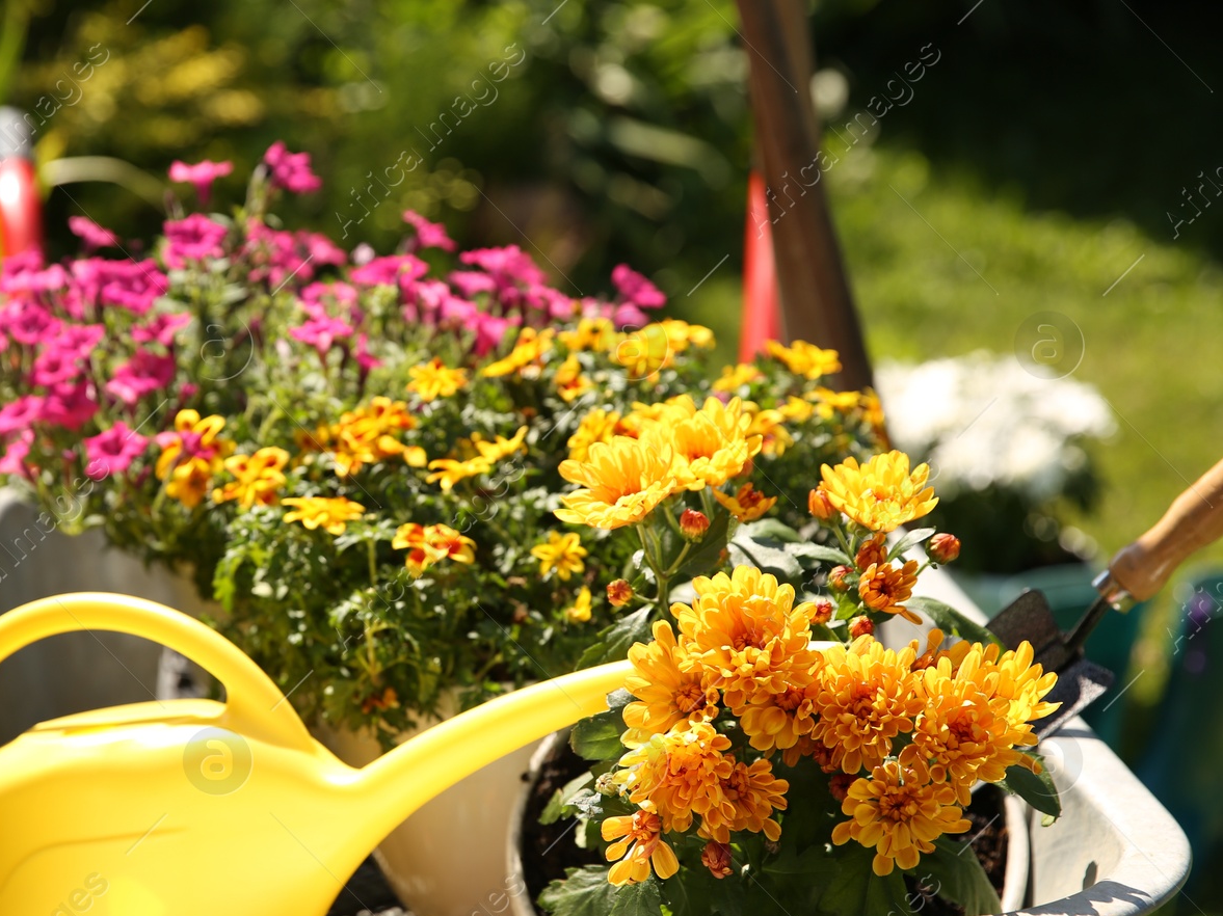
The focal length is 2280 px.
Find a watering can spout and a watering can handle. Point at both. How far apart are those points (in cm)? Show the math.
Watering can spout: at (484, 738), depth ~ 108.0 cm
Watering can handle: at (44, 623), depth ~ 112.4 cm
Offset in the image plane ~ 22.2 cm
Depth offset = 112.4 - 108.0 = 4.4 cm
Total distance = sqrt(offset in the image plane**2 + depth offset**2) = sqrt(22.2**2 + 4.4**2) = 22.6 cm
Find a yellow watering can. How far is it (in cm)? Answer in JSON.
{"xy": [182, 788], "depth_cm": 107.5}
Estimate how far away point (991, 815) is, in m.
1.205
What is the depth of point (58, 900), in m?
1.087
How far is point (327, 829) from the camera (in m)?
1.088
